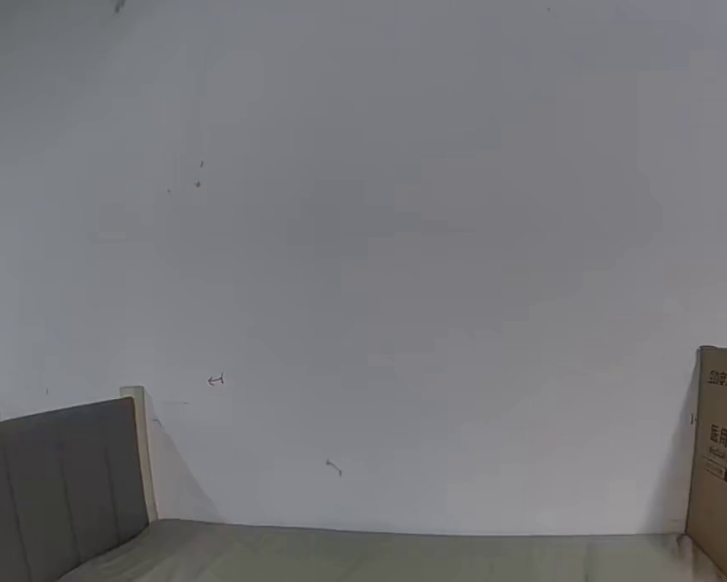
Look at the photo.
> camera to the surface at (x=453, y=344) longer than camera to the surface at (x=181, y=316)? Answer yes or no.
No
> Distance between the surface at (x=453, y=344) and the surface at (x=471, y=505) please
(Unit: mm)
399
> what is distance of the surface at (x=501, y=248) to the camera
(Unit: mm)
1117
